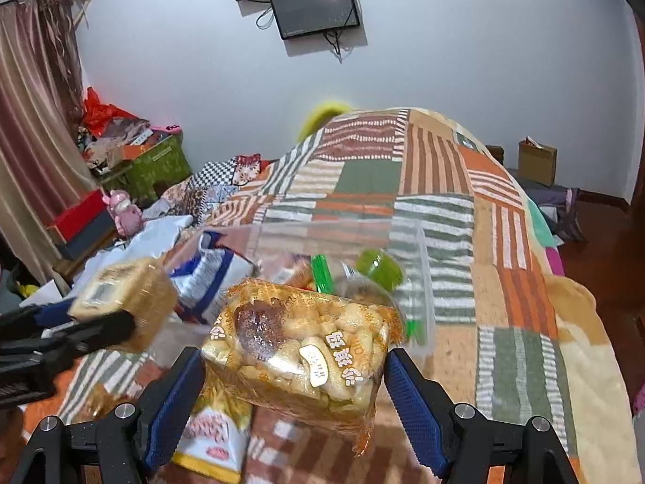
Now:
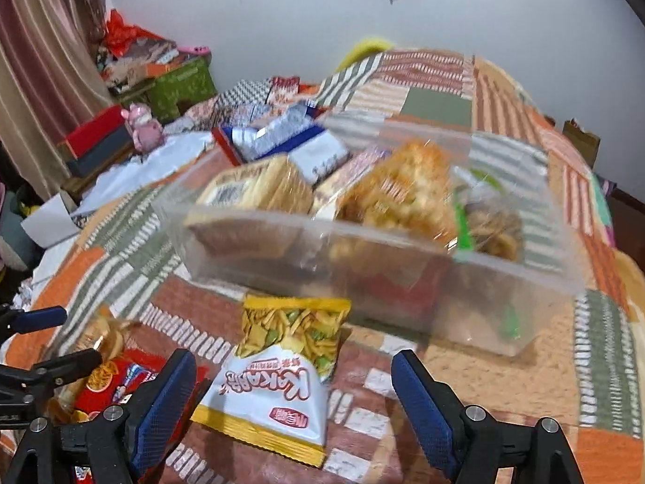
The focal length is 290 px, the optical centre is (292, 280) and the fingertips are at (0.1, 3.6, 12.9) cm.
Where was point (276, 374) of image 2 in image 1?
[208, 425]
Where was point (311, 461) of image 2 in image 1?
[231, 482]
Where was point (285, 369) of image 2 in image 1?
[213, 422]
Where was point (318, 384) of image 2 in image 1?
[236, 432]
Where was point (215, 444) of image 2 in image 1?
[176, 474]
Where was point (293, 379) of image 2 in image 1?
[218, 429]
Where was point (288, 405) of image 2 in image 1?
[217, 445]
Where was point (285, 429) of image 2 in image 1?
[215, 461]
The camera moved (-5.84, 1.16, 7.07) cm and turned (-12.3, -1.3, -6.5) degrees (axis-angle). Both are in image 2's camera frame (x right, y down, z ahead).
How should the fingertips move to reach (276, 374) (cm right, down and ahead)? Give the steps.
Match in image 1: (208, 425)
Lens distortion: too large to triangulate
Depth by eye ≈ 13.5 cm
Right of the camera ≈ -0.8 cm
Down from the camera ≈ 4.6 cm
Offset = (right, down, depth) − fingertips = (-0.8, 4.6, 13.5) − (0.1, 3.6, 12.9) = (-0.9, 1.0, 0.6) cm
Is that point where the fingertips would close? maybe
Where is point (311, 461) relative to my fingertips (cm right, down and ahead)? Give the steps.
Match in image 1: (231, 482)
Lens distortion: too large to triangulate
Depth by eye ≈ 11.3 cm
Right of the camera ≈ 0.8 cm
Down from the camera ≈ 8.2 cm
Offset = (right, down, depth) − fingertips = (0.8, 8.2, 11.3) − (0.1, 3.6, 12.9) = (0.7, 4.6, -1.6) cm
Is that point where the fingertips would close? no
